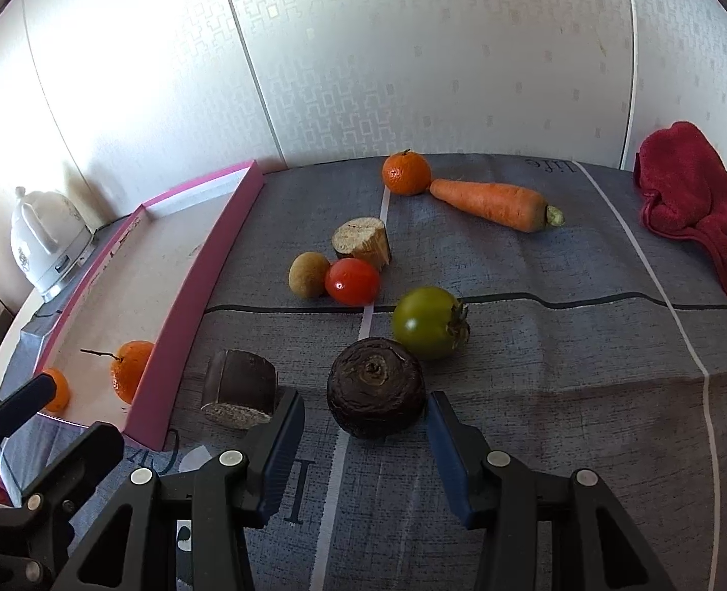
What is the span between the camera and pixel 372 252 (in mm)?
178

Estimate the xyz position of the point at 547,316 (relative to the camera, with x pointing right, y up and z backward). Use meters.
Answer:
(0.094, -0.010, -0.141)

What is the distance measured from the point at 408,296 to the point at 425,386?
0.04 metres

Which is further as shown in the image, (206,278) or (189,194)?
(189,194)

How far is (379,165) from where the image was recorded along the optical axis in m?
0.29

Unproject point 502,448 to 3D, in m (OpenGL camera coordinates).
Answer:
(0.056, -0.061, -0.106)

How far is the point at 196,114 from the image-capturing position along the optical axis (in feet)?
0.94

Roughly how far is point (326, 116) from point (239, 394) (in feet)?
0.92

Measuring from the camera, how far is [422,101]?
0.841 ft

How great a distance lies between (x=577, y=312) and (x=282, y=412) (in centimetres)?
15.0

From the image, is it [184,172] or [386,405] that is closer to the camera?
[386,405]

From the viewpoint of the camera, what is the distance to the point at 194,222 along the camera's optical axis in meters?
0.30

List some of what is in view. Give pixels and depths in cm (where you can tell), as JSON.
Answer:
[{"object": "green tomato", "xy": [428, 322], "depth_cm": 12.5}, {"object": "red tomato", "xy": [352, 281], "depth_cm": 16.1}, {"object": "small brown fruit", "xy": [308, 273], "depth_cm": 17.1}, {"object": "carrot", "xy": [493, 204], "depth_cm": 18.8}, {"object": "red towel", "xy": [712, 224]}, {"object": "dark round root", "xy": [376, 388], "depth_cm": 11.4}]

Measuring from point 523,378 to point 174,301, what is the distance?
0.19m

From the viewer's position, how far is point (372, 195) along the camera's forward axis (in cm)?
25.4

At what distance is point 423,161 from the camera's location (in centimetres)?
22.7

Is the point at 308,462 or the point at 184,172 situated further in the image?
the point at 184,172

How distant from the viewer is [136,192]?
0.38 metres
